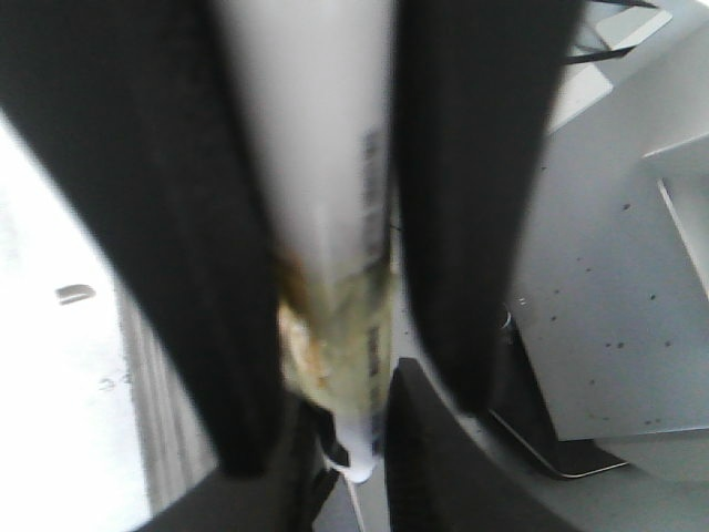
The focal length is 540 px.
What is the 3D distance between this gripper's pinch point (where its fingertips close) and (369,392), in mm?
28

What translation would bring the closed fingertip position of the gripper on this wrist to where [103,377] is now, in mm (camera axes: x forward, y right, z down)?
(47, -74, 7)

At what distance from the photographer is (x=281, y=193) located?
0.172 ft

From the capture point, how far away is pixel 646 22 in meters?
0.408

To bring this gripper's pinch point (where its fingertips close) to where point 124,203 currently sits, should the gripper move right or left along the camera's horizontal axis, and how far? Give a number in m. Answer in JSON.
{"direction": "left", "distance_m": 0.019}

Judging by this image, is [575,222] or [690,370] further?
[575,222]

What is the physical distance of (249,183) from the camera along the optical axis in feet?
0.160

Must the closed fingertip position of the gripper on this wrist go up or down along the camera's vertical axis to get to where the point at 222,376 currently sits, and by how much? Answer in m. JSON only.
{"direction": "up", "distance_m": 0.019}

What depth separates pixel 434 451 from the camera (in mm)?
79

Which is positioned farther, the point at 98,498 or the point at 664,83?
the point at 664,83

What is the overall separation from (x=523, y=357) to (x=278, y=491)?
785mm

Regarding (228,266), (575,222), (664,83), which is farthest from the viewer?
(575,222)

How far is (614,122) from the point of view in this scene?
1.640 ft

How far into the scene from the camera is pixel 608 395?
608 millimetres

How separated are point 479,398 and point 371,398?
0.028 m

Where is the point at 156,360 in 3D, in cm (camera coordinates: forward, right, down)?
(17.3, -6.3, 3.7)

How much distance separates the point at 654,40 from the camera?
41.9 centimetres

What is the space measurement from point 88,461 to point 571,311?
0.590 metres

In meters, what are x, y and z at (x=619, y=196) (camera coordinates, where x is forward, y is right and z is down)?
(0.513, 0.246, -0.044)

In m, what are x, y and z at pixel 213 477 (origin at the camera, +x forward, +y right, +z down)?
(0.072, -0.019, 0.031)

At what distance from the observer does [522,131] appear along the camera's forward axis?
4.4 cm

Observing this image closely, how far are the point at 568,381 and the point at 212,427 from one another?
2.305ft

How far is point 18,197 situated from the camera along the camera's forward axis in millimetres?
165

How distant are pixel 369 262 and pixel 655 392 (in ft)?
1.852

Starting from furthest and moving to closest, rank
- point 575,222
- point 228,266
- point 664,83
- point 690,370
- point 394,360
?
point 575,222, point 690,370, point 664,83, point 394,360, point 228,266

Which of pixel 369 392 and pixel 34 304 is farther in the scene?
pixel 34 304

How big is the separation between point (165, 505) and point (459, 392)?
0.131 meters
